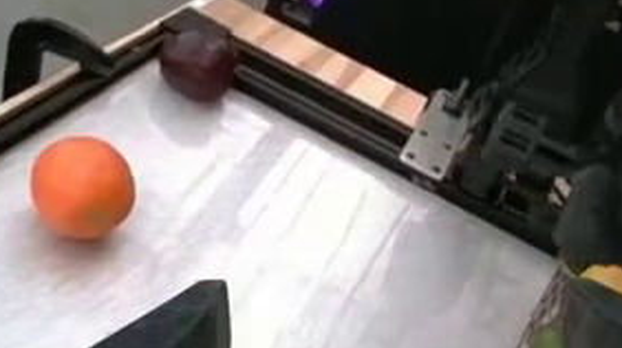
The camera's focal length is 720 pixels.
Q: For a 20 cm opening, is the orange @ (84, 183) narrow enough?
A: Yes
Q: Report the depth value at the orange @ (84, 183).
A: 49.8 cm
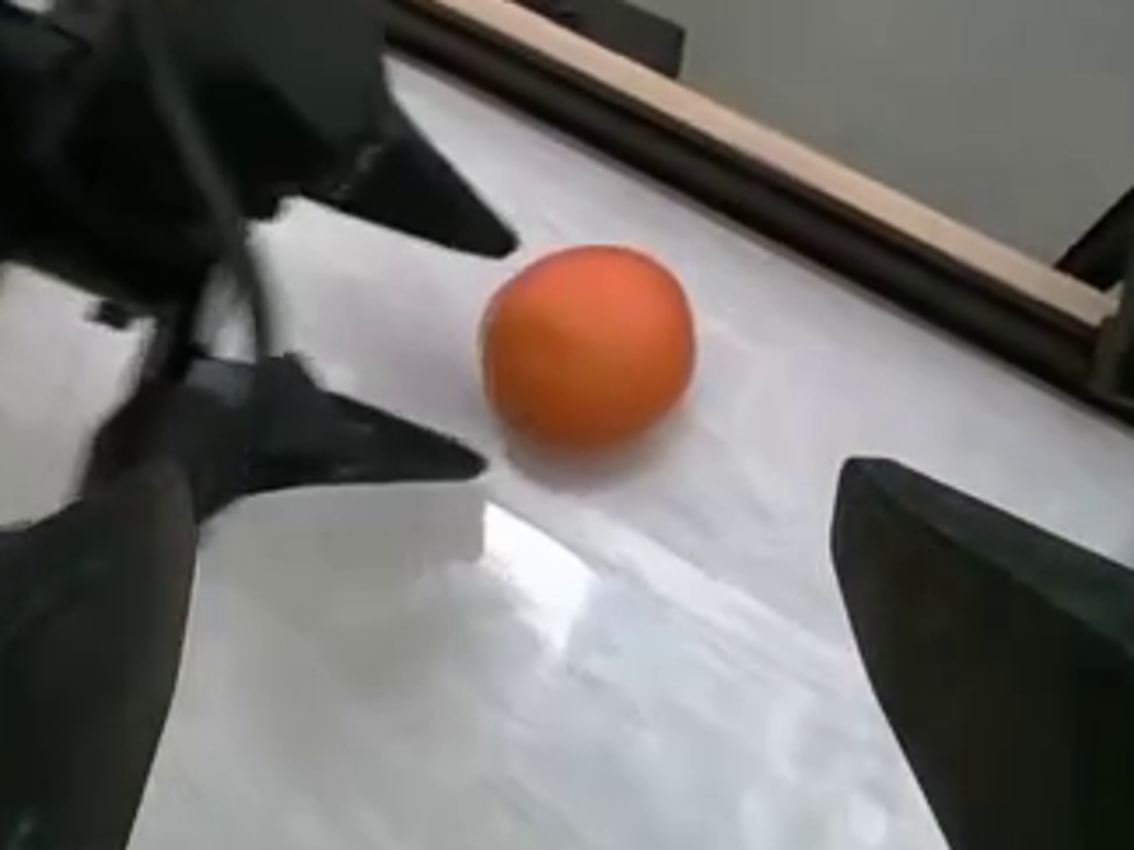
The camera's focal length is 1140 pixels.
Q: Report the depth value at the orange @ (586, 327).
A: 39.6 cm
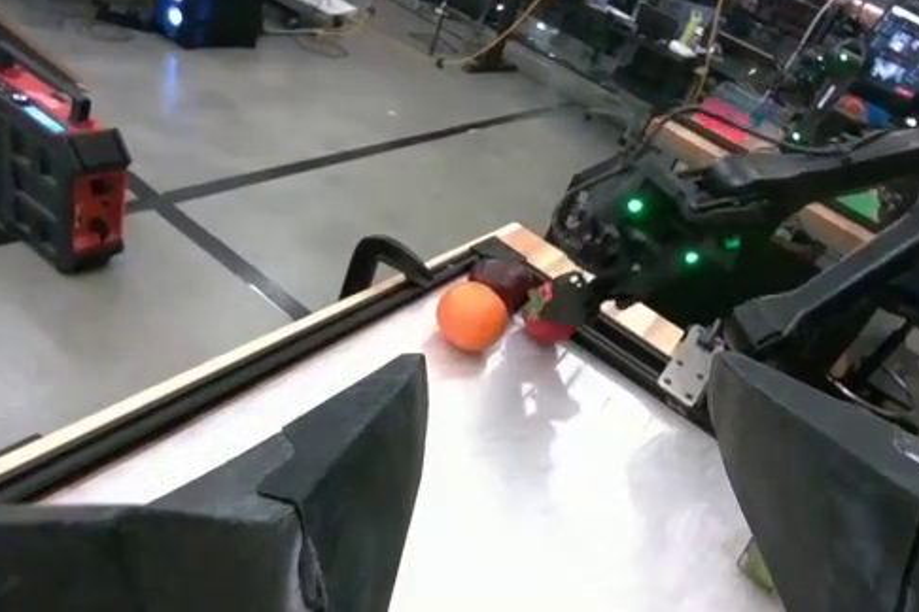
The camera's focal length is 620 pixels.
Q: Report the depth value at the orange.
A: 64.3 cm
